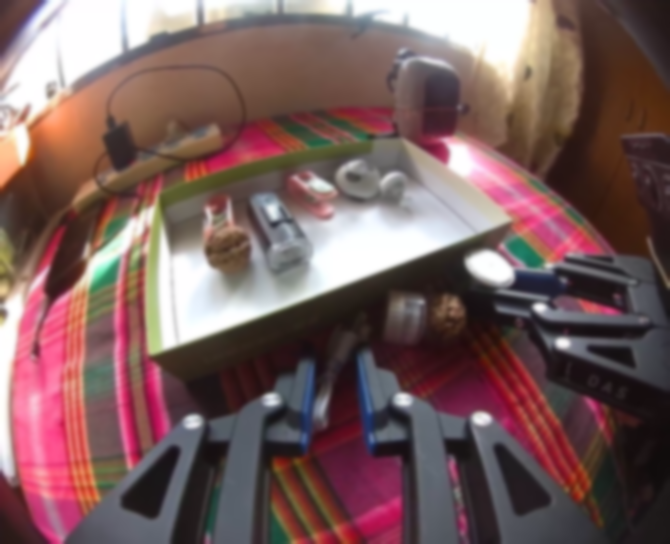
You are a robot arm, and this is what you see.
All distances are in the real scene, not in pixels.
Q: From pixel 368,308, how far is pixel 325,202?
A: 10.7 centimeters
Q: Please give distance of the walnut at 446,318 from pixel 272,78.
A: 48.1 centimeters
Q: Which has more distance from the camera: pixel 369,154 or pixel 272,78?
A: pixel 272,78
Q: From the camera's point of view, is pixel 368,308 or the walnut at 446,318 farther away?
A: pixel 368,308
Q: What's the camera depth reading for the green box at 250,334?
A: 10.8 centimeters
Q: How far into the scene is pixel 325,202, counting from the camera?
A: 20.5 centimeters
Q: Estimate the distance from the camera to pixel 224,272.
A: 15.2 centimeters
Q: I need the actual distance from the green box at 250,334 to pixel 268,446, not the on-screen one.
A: 5.5 centimeters
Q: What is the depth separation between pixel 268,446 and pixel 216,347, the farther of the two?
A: 4.1 centimeters
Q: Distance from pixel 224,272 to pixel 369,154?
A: 17.7 centimeters
